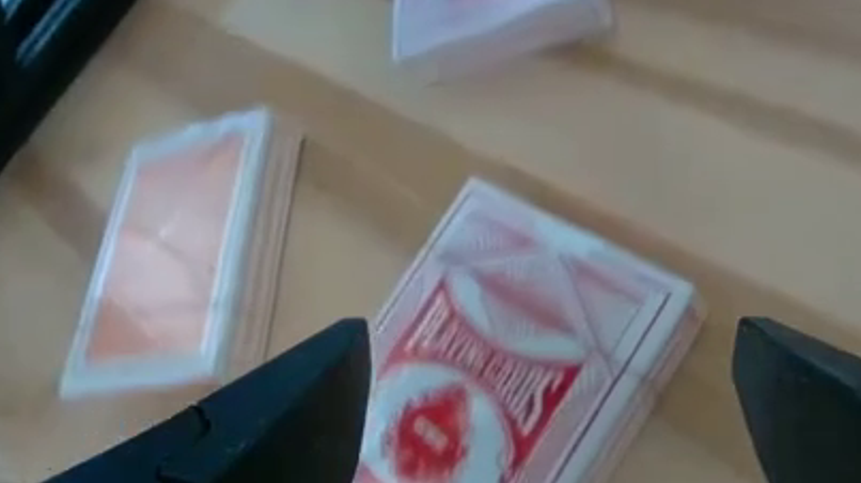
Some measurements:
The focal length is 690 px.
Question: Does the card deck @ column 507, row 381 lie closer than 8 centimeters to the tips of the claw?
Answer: Yes

